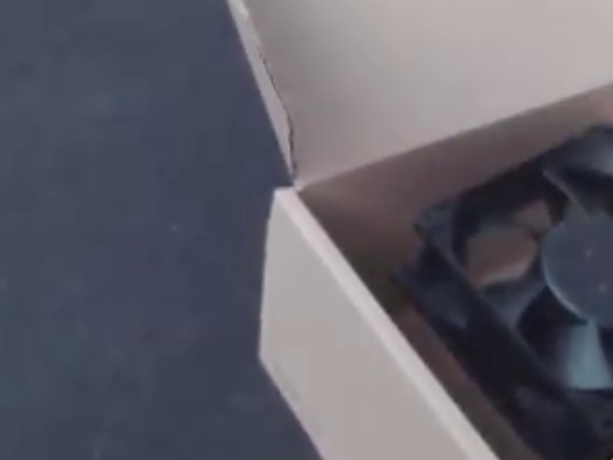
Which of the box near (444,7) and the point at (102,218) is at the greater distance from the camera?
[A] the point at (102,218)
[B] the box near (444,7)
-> [A]
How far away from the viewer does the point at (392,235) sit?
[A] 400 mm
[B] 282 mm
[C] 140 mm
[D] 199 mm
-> [A]
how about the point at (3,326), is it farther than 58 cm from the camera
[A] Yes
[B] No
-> [B]
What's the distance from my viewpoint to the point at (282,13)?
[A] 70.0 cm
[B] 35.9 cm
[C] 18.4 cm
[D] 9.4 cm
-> [B]
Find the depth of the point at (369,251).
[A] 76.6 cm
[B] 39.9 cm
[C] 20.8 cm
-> [B]
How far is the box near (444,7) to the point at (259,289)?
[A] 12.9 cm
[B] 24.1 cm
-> [A]
